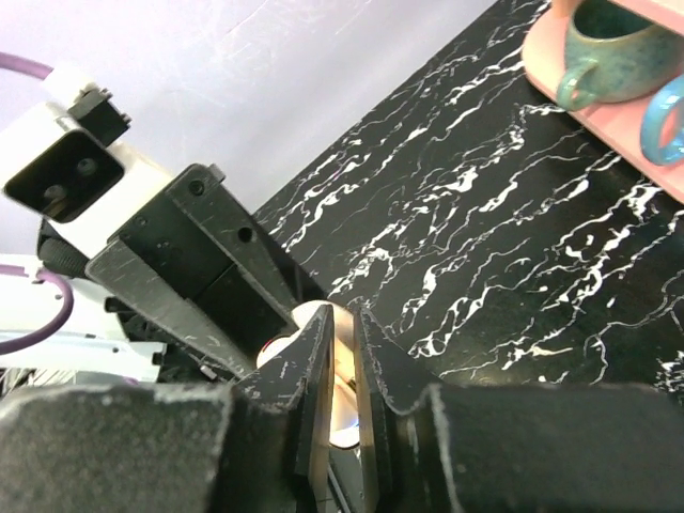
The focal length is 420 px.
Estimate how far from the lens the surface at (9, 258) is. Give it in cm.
32.1
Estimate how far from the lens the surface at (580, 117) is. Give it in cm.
46.0
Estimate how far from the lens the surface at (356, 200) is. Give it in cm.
60.3
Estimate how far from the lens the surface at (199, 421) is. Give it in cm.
3.8
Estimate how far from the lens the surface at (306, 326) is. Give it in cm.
12.1
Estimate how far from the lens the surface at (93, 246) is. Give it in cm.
20.6
